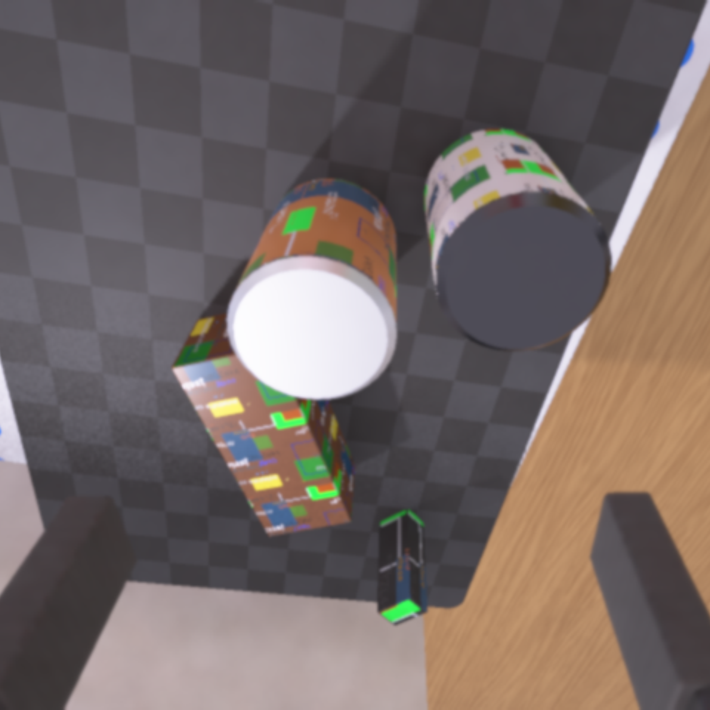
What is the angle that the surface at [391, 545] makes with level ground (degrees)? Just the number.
90
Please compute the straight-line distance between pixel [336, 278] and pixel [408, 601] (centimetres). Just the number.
27.4
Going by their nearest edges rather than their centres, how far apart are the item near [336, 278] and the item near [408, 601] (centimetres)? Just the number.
20.5
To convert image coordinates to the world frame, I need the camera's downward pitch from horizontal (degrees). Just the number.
55
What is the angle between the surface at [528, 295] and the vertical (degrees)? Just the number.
90
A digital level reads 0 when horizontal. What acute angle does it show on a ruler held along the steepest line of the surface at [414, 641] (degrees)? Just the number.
90
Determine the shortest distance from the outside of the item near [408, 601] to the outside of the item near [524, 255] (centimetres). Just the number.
23.2
